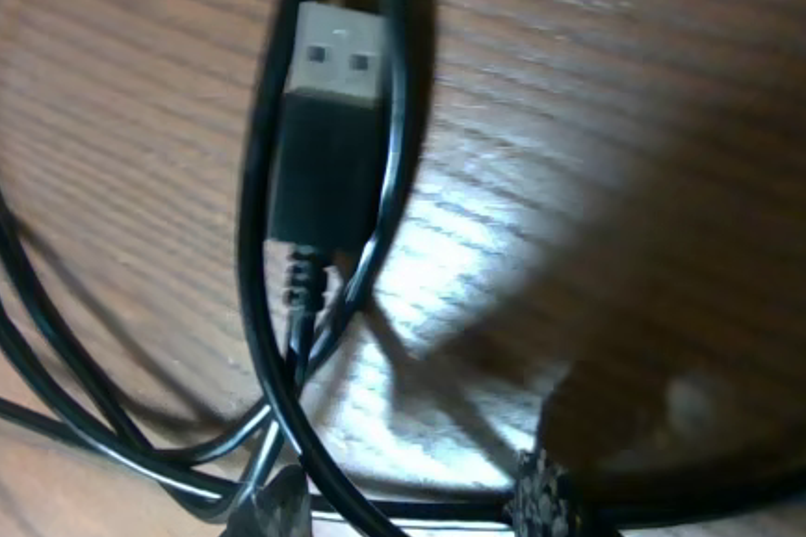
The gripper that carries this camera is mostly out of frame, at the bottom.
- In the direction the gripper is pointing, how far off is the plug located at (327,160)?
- 15 millimetres
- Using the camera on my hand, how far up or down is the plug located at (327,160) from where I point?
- up 54 millimetres
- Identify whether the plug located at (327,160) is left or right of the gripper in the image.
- left
